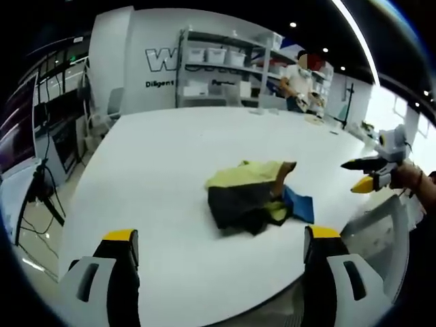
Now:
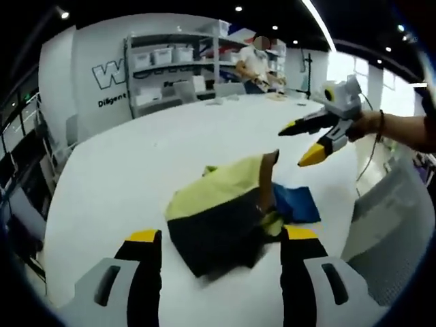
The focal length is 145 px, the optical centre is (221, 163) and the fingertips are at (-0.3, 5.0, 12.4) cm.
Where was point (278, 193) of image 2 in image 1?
[287, 193]
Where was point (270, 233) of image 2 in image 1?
[273, 217]
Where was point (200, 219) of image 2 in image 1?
[232, 190]
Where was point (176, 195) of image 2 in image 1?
[218, 172]
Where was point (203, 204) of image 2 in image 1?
[237, 181]
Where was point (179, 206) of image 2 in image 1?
[220, 179]
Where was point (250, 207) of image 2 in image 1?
[266, 191]
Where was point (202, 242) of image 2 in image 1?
[229, 205]
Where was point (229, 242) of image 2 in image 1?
[247, 209]
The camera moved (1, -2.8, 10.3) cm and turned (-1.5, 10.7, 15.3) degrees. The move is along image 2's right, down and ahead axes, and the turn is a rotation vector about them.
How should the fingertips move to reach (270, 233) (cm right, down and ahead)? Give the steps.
In image 1: (273, 217)
Lens distortion: too large to triangulate
Estimated depth ≈ 18.8 cm
Right of the camera ≈ 7.2 cm
Down from the camera ≈ 10.4 cm
Offset = (right, down, depth) − fingertips = (7.2, 10.4, 18.8) − (-0.3, 5.0, 12.4) = (7.5, 5.4, 6.4) cm
Would the fingertips close on that exact spot? no
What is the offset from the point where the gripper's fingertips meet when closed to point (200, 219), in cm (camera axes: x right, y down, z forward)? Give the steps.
In image 1: (232, 190)
Lens distortion: too large to triangulate
Estimated depth ≈ 17.2 cm
Right of the camera ≈ -2.6 cm
Down from the camera ≈ 7.1 cm
Offset = (right, down, depth) − fingertips = (-2.6, 7.1, 17.2) − (-0.3, 5.0, 12.4) = (-2.3, 2.1, 4.8) cm
Would the fingertips close on that exact spot? no
